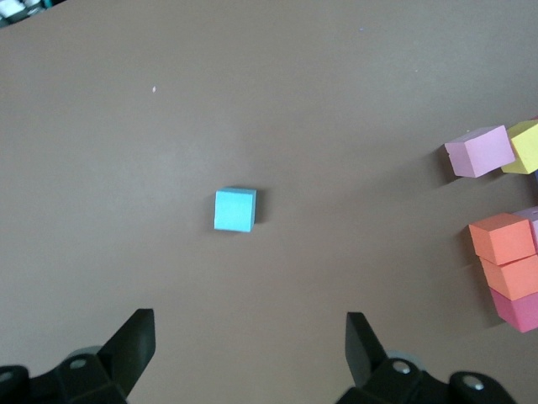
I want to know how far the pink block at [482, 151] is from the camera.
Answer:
49.3cm.
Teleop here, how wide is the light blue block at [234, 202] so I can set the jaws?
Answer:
6.3cm.
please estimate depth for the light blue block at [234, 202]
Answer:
51.9cm.
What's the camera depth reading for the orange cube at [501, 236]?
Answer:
51.4cm.
